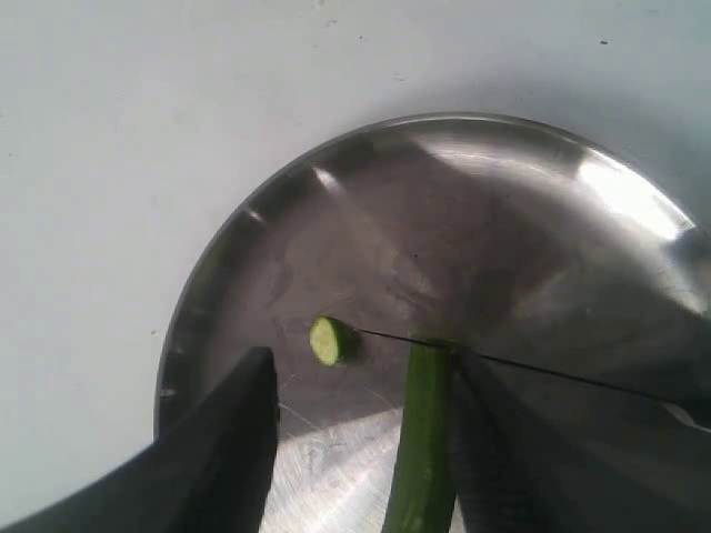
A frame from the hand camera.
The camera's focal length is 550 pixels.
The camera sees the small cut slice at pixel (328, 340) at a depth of 246 mm.
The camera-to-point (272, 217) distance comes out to 277 mm.
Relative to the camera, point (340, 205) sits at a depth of 273 mm.
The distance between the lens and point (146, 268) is 303 mm.
